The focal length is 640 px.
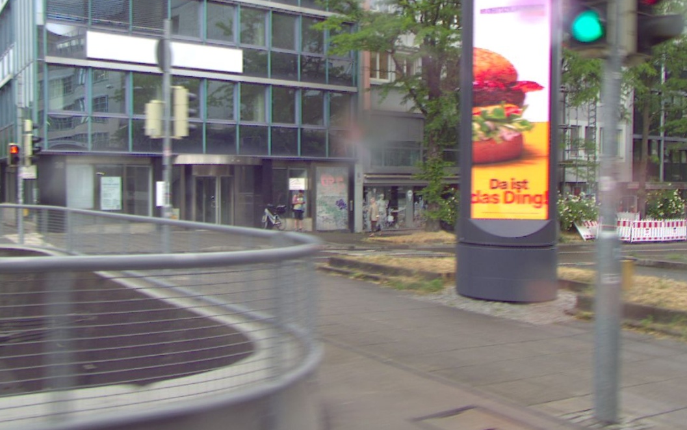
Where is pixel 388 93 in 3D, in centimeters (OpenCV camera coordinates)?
(208, -569, 3160)

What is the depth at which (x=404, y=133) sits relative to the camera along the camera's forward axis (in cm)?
3203

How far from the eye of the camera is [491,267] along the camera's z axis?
9.52 metres

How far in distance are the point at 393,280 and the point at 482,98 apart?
324cm

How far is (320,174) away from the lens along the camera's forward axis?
95.8ft

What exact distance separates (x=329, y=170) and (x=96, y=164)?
10.6 m

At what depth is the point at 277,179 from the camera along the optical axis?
32.5 m

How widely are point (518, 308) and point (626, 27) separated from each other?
16.4ft

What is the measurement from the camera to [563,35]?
451 cm

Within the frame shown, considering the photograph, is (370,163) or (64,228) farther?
(370,163)

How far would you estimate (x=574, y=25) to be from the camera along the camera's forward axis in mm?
4443

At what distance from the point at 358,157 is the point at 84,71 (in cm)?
1338

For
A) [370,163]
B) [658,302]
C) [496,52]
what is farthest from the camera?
[370,163]

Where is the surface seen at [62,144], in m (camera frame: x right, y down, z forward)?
(-9.87, -2.39, 21.34)

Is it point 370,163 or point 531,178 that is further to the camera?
point 370,163

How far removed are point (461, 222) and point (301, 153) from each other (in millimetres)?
18877

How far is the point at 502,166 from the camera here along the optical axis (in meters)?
9.68

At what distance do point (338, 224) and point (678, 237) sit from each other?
17.4 m

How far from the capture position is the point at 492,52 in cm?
963

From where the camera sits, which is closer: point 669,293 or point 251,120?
point 669,293

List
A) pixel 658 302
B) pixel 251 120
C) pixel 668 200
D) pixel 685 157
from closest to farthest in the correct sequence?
1. pixel 658 302
2. pixel 251 120
3. pixel 668 200
4. pixel 685 157

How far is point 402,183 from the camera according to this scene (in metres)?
33.3

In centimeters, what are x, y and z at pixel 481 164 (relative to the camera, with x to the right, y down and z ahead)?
(197, -72, 977)
